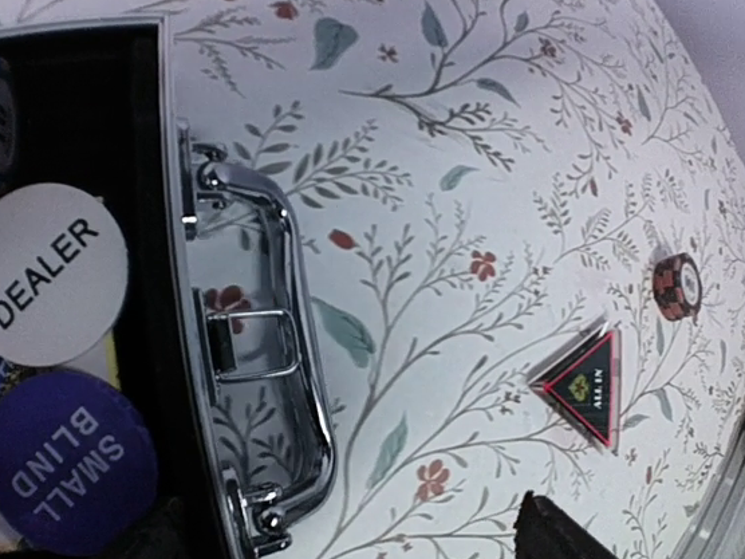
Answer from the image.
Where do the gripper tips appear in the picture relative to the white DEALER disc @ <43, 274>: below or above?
The gripper tips appear below the white DEALER disc @ <43, 274> in the picture.
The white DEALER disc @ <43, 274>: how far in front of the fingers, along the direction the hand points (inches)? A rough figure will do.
Approximately 1 inch.
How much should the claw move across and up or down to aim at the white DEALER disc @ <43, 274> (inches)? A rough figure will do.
3 inches left, then 2 inches up.
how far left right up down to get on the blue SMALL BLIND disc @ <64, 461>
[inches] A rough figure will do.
3 inches left, then 1 inch up.
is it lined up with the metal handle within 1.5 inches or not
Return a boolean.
True
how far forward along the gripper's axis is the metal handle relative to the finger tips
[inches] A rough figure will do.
Approximately 2 inches.
